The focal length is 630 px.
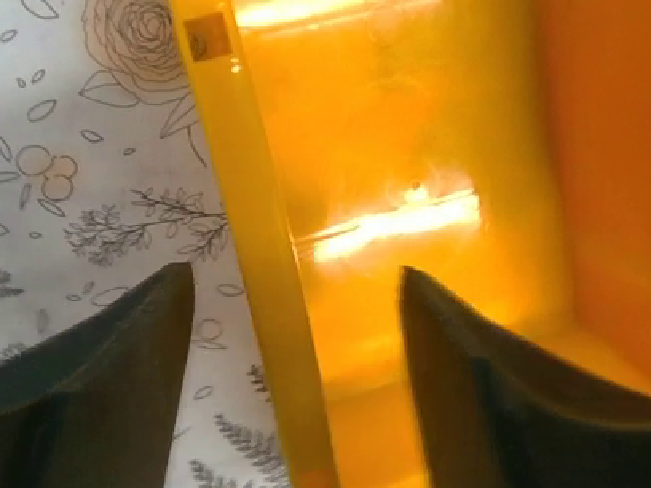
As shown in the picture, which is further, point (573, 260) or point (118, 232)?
point (573, 260)

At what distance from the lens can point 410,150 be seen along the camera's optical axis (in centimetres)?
19.4

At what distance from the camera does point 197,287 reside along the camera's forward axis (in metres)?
0.19

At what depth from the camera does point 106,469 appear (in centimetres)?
8.4

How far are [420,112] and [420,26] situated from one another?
26 millimetres

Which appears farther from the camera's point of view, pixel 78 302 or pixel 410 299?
pixel 78 302

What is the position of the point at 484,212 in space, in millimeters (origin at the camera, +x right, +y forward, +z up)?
(51, 204, 10)

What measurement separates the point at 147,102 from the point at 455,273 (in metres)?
0.11

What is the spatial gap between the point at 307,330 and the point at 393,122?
0.306 feet

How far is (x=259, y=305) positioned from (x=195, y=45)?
4.7 centimetres

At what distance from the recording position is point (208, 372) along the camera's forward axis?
7.88 inches

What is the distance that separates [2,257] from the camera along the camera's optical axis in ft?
0.58

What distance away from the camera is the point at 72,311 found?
0.18 meters

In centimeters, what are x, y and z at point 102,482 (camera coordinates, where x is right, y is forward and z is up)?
(-3.0, 8.4, -3.2)

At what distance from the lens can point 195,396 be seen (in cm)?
20.1

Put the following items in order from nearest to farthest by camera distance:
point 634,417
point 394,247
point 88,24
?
point 634,417
point 88,24
point 394,247

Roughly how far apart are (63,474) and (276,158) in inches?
4.96

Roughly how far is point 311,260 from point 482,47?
8.4cm

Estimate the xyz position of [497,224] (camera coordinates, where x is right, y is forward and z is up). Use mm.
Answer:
(56, 206, 7)

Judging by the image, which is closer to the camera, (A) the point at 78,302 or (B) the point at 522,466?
(B) the point at 522,466

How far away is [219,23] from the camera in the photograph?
10.0cm

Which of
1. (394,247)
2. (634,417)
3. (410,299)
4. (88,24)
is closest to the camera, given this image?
(634,417)

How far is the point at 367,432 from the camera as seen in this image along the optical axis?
0.19m
